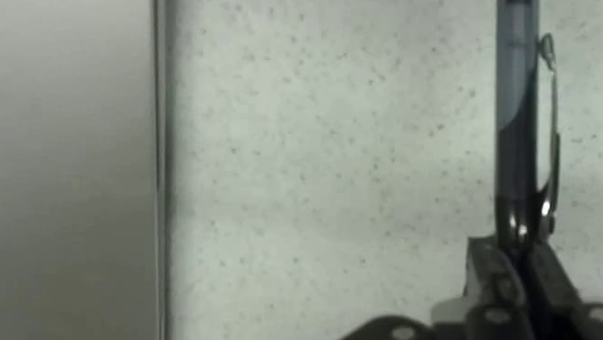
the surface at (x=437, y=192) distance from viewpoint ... 24.5cm
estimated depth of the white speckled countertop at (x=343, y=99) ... 23.3cm
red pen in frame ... False
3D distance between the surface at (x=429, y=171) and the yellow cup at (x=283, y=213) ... Not in frame
